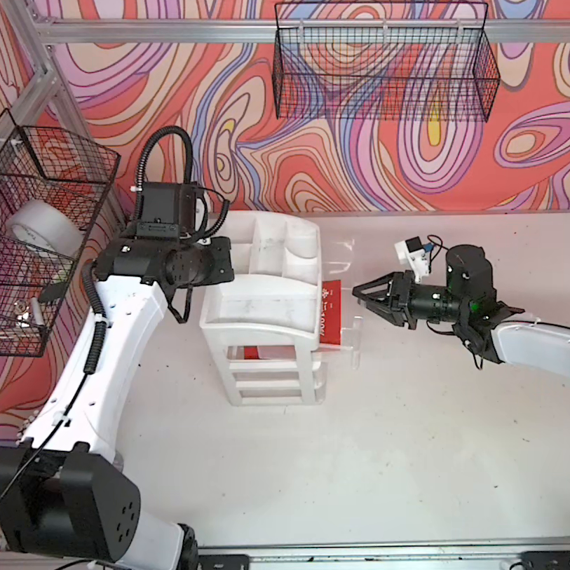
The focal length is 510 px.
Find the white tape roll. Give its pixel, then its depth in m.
(42, 226), 0.749 m
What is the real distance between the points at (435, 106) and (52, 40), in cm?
72.1
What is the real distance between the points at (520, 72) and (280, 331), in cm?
69.2
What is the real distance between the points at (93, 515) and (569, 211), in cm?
118.7
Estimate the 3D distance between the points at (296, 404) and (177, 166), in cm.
60.7
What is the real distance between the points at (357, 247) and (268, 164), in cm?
35.4
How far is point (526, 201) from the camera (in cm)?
125.5
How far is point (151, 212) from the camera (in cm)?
60.3
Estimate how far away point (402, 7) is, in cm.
91.5
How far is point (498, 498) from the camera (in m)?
0.83
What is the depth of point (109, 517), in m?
0.43
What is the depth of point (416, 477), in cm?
85.7
